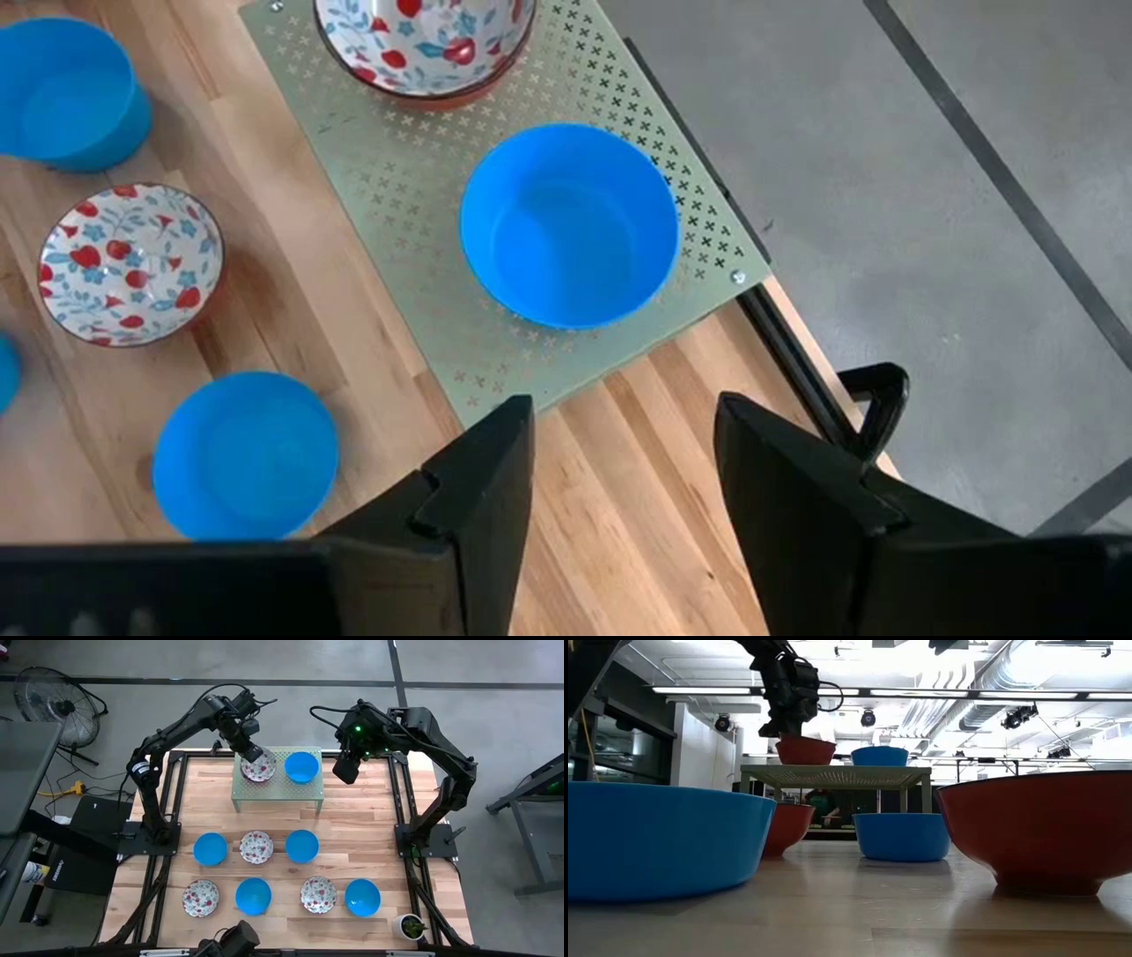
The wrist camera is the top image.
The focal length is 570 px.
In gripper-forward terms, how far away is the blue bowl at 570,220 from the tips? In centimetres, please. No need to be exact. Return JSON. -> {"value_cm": 26}
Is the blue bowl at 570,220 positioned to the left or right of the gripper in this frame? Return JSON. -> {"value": "left"}
